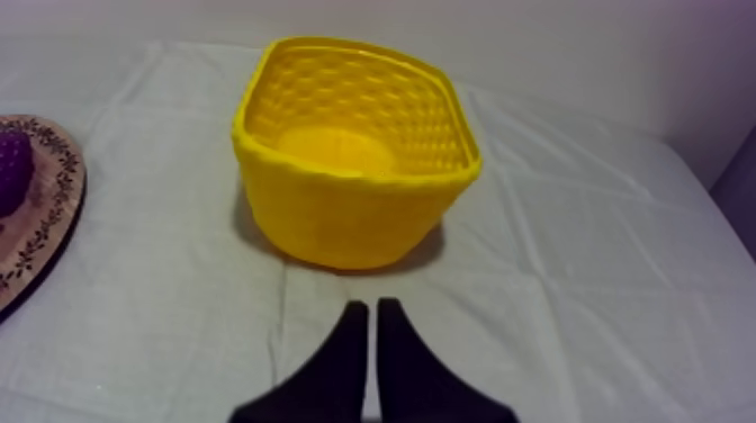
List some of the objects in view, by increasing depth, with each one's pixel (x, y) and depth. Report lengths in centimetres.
1. brown patterned plate: [33, 237], 26.7 cm
2. white tablecloth: [586, 275], 40.9 cm
3. yellow plastic basket: [349, 154], 44.9 cm

